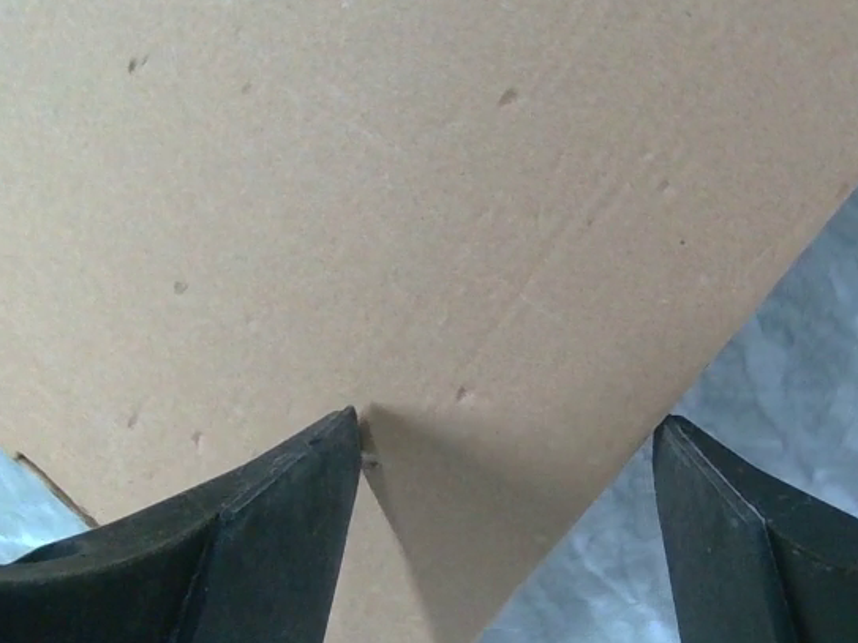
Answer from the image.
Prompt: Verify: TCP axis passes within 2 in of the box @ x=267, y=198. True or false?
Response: False.

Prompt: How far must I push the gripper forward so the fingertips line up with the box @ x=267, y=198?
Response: About 1.5 in, forward only.

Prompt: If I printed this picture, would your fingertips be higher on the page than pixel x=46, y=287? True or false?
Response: False.

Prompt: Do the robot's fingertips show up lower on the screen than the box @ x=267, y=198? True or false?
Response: True.

